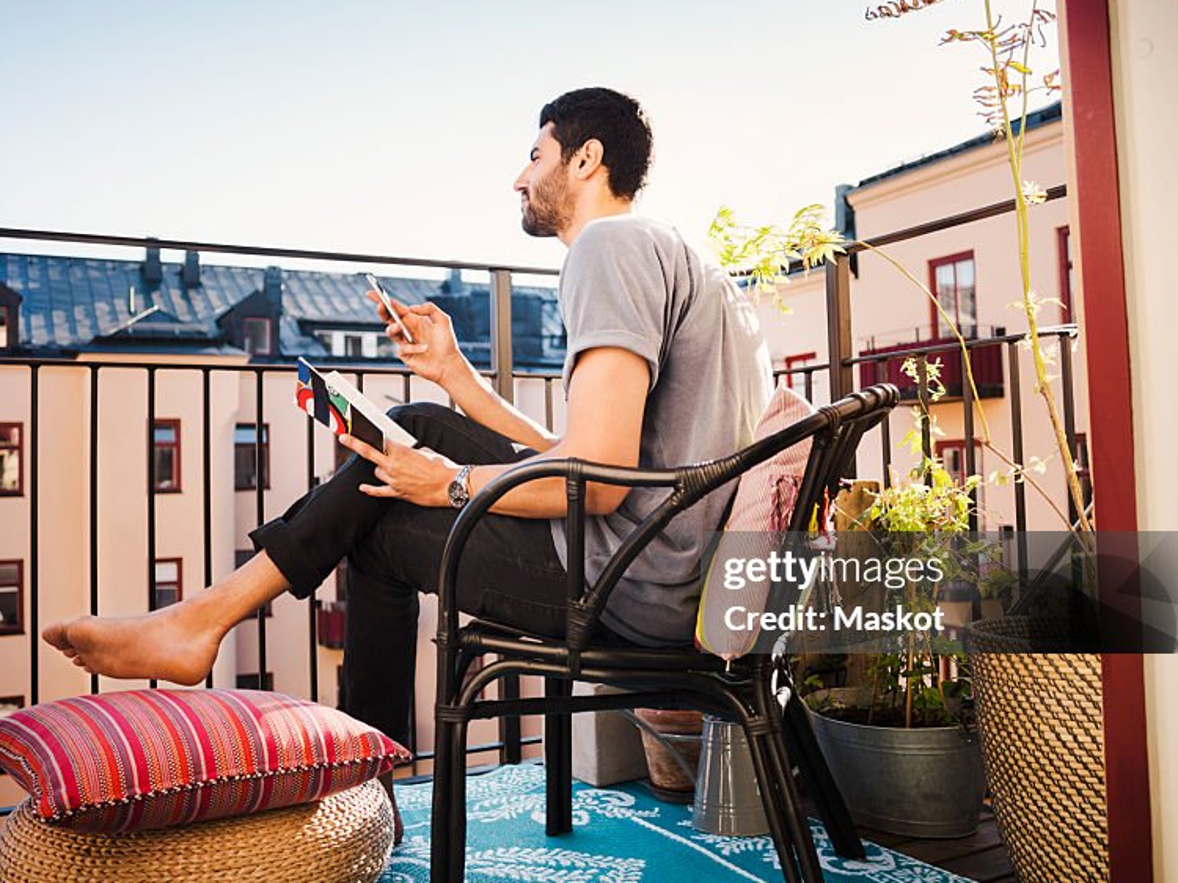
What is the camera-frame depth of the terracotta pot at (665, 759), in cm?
217.6
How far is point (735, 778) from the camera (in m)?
1.919
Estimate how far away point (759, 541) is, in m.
1.274
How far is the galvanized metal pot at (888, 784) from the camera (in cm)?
192.1
